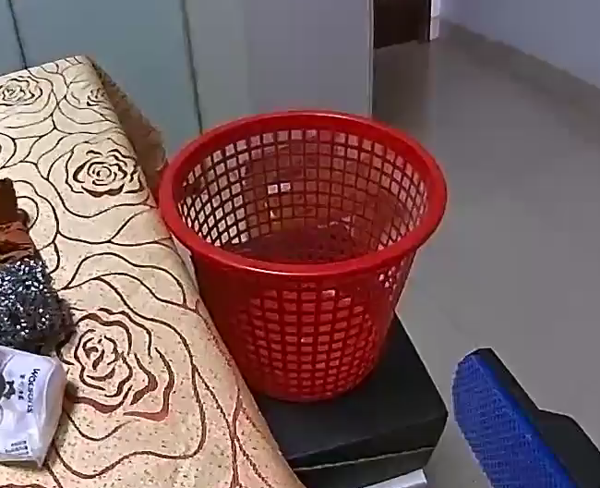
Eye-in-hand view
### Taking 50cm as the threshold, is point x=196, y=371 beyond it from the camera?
No

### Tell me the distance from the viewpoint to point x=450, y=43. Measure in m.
2.387m

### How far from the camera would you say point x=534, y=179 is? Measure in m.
1.577m

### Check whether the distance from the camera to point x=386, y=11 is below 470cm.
Yes

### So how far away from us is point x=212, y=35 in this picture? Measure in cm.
113.8cm

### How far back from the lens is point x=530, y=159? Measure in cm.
166.5cm

